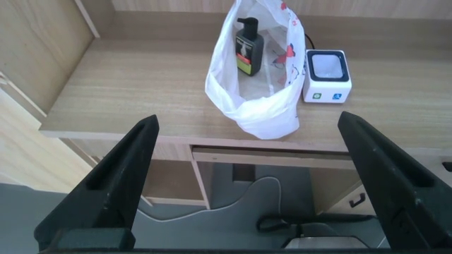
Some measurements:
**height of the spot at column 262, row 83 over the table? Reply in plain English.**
Relative to the table, the height of the spot at column 262, row 83 is 0 mm.

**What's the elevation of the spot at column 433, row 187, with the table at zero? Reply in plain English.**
Measured up from the table, the spot at column 433, row 187 is at 345 mm.

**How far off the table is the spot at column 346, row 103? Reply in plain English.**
Measured up from the table, the spot at column 346, row 103 is at 0 mm.

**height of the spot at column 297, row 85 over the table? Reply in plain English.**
Relative to the table, the height of the spot at column 297, row 85 is 99 mm.

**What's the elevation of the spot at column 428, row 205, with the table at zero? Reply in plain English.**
The spot at column 428, row 205 is 348 mm above the table.

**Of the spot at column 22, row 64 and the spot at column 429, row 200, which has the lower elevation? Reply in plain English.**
The one that's lower is the spot at column 22, row 64.

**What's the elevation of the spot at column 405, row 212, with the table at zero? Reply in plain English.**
Measured up from the table, the spot at column 405, row 212 is at 338 mm.

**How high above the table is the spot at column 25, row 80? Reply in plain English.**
The spot at column 25, row 80 is 62 mm above the table.

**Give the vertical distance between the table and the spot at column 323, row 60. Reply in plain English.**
Measured up from the table, the spot at column 323, row 60 is at 63 mm.

